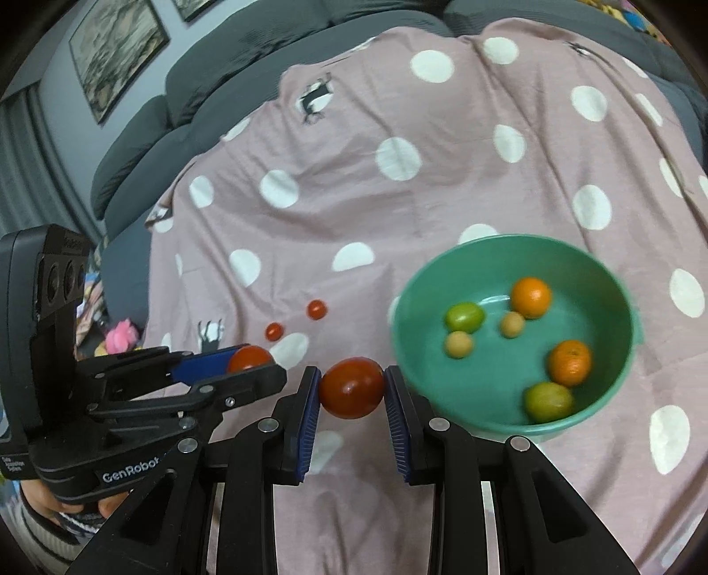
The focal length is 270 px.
Query: When you look at this photo, can you tell me which of the two, pixel (x=313, y=494) or pixel (x=254, y=362), is positioned farther away from the camera that took it?
Result: pixel (x=313, y=494)
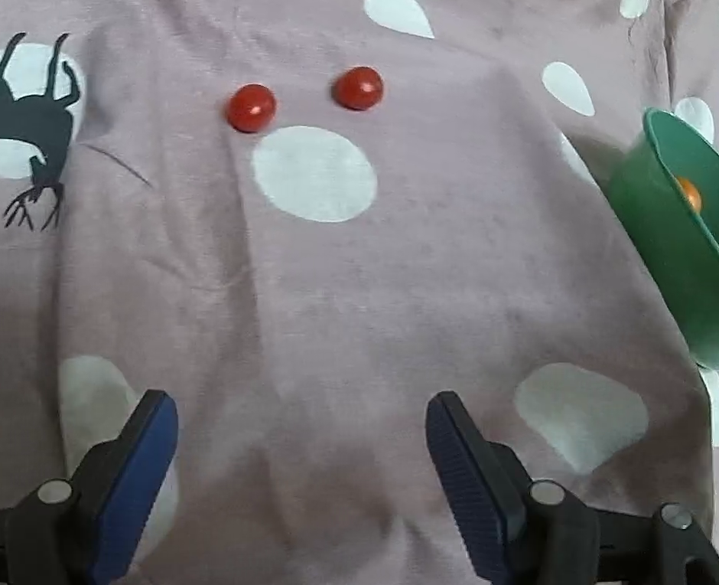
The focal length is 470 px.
Query: When you look at this photo, can you tell me which of the two, pixel (x=649, y=488) or pixel (x=495, y=246), is positioned farther away from the camera that took it?
Result: pixel (x=495, y=246)
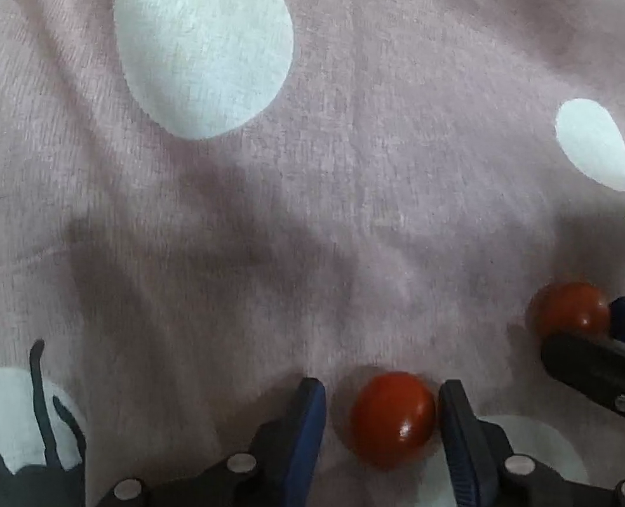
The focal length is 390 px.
Query: When you look at this photo, can you tell me which of the two, pixel (x=229, y=461) or pixel (x=560, y=406), is positioned farther away from the camera that took it?
Result: pixel (x=560, y=406)
